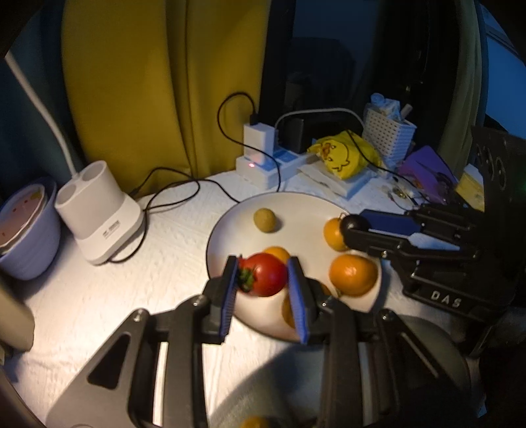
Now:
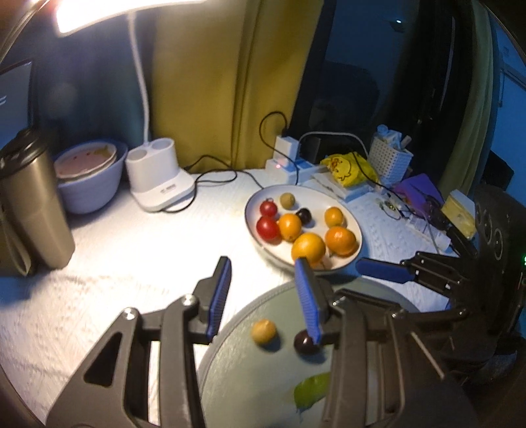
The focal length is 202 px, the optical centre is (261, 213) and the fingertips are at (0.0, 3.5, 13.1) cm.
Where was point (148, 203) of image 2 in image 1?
[90, 255]
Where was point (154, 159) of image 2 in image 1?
[85, 194]
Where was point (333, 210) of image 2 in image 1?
[336, 223]
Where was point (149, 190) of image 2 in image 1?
[90, 235]
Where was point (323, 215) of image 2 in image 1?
[323, 232]
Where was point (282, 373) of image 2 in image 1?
out of view
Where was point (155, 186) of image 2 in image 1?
[96, 228]
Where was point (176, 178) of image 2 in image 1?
[118, 212]
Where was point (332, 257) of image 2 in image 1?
[341, 297]
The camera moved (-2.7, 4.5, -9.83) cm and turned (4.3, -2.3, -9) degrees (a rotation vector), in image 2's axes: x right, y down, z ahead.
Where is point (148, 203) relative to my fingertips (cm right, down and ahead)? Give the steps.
Same point in image 1: (90, 255)
Lens distortion: too large to triangulate
Estimated depth: about 27.4 cm
Right of the camera: about -17.4 cm
Down from the camera: about -1.4 cm
From the fingertips = (right, down, depth) - fingertips = (-17.4, -1.4, 27.4) - (0.0, 3.5, 13.1) = (-17.4, -4.9, 14.3) cm
Is that point where the fingertips would close? no
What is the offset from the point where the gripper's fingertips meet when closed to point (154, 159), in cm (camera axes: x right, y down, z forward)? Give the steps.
Same point in image 1: (85, 194)
Lens distortion: too large to triangulate
Estimated depth: about 27.7 cm
Right of the camera: about -16.8 cm
Down from the camera: about -8.4 cm
From the fingertips = (right, down, depth) - fingertips = (-16.8, -8.4, 27.7) - (0.0, 3.5, 13.1) = (-16.8, -11.9, 14.6) cm
Is that point where the fingertips would close? no
